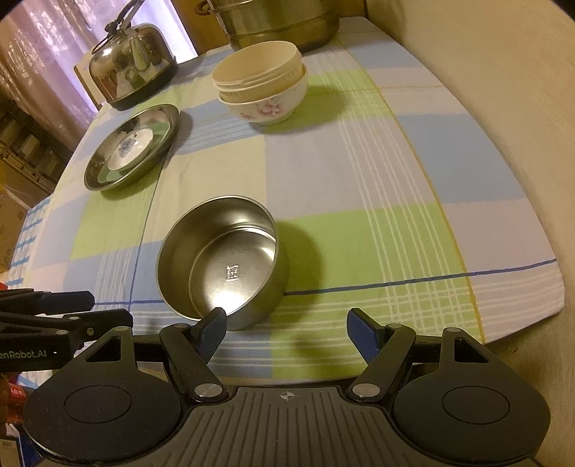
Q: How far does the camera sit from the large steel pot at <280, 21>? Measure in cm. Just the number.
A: 36.5
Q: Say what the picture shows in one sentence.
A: A robot gripper's view of metal cookware and stacked bowls on a table with a striped pastel cover.
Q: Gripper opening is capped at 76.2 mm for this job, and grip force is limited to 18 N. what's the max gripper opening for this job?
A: The gripper opening is capped at 76.2 mm.
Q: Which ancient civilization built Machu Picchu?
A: The Inca
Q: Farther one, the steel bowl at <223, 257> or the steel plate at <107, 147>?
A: steel plate
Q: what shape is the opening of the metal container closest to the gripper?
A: Round
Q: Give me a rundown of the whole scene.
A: A black two-fingered gripper is at the bottom of the view, over a table with a striped pastel covering. An empty metal container sits near it, with a shallow metal dish and a stack of bowls farther back. Shiny metal cookware stands at the far end, next to some draped fabric on the left.
